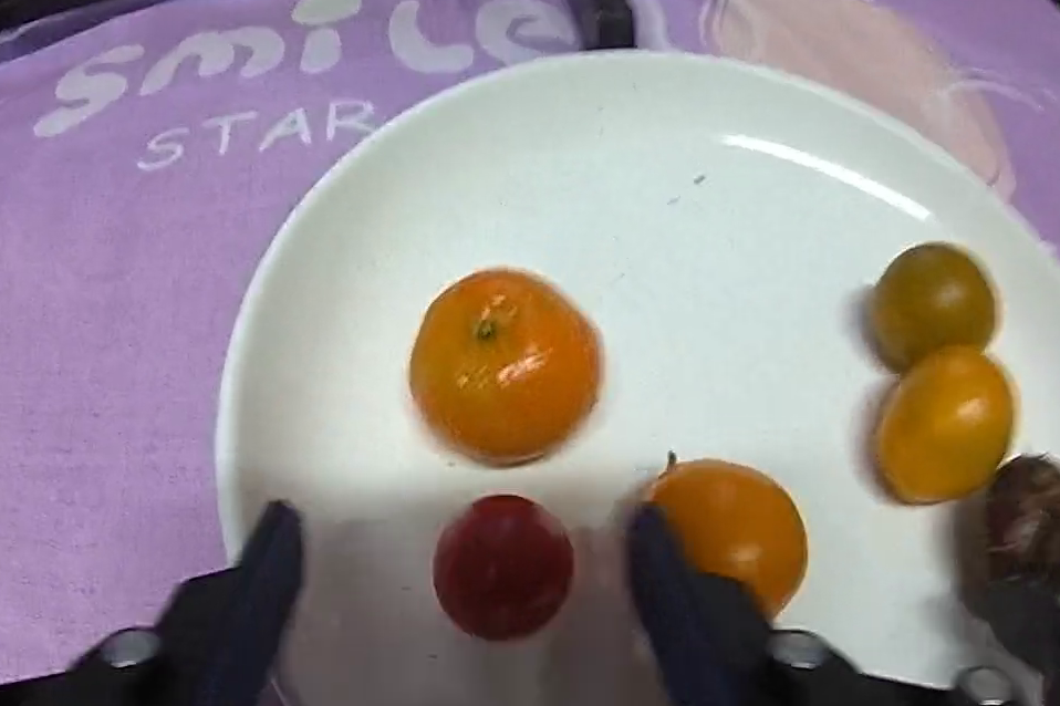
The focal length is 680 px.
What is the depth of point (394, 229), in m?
0.184
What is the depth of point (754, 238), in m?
0.203
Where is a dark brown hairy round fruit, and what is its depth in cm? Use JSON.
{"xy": [1032, 523], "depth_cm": 12.0}
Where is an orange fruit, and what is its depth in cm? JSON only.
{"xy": [739, 535], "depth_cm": 11.6}
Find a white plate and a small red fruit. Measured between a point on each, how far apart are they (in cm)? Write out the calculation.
White plate: pixel (584, 197), depth ≈ 20.7 cm
Small red fruit: pixel (503, 564), depth ≈ 12.4 cm
Offset in the image plane ≈ 9.3 cm
Depth offset = 20.7 − 12.4 = 8.3 cm
Distance = √(offset in the image plane² + depth offset²) = √(9.3² + 8.3²) = 12.5 cm
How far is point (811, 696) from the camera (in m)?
0.064
